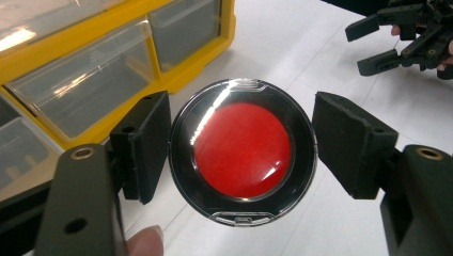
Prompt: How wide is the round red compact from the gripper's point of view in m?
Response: Around 0.056 meters.

